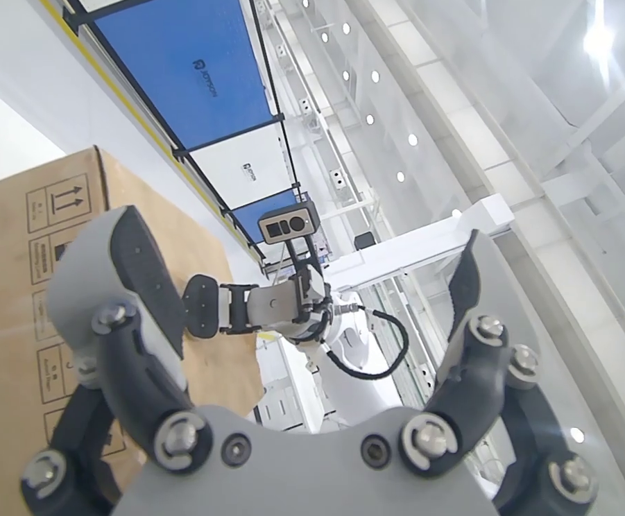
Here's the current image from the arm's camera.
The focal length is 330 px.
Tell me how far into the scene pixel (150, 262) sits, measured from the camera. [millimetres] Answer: 91 millimetres
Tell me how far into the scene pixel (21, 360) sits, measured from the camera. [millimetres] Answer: 207 millimetres
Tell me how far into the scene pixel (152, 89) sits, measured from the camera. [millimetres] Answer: 2492 millimetres
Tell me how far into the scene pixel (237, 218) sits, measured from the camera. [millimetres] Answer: 4978 millimetres
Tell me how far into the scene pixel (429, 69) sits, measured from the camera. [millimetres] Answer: 5042 millimetres
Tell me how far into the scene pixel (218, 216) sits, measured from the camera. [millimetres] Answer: 4373 millimetres
